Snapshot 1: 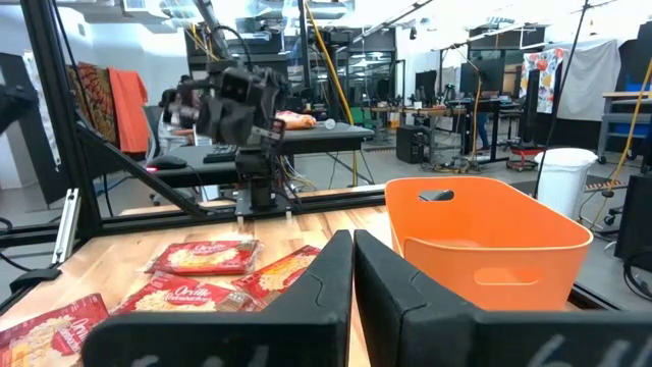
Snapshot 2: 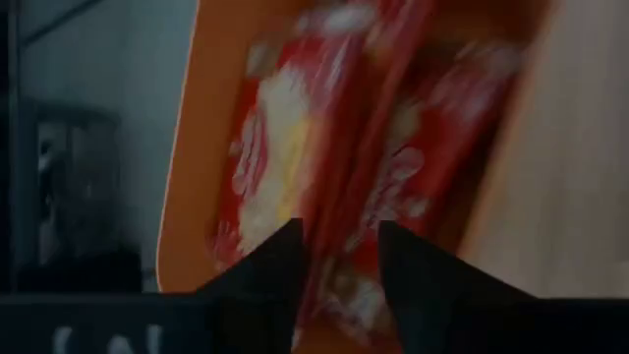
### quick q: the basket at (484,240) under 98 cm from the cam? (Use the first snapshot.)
Yes.

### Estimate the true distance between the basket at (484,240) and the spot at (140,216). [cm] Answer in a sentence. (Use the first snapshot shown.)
The actual distance between the basket at (484,240) and the spot at (140,216) is close to 71.1 cm.

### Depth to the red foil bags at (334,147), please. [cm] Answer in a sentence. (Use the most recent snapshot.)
Seen from the camera, the red foil bags at (334,147) lies at a depth of 15.5 cm.

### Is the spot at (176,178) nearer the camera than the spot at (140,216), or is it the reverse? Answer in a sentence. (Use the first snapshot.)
Weighing the spot at (176,178) against the spot at (140,216) for camera distance, the nearer is the spot at (140,216).

